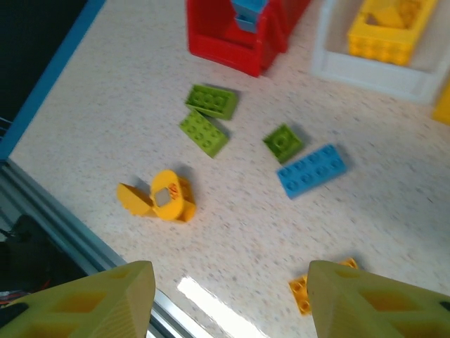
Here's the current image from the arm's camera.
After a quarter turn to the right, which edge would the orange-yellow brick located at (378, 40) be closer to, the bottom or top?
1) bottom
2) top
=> 1)
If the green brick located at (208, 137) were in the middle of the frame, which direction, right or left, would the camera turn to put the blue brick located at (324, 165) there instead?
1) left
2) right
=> 2)
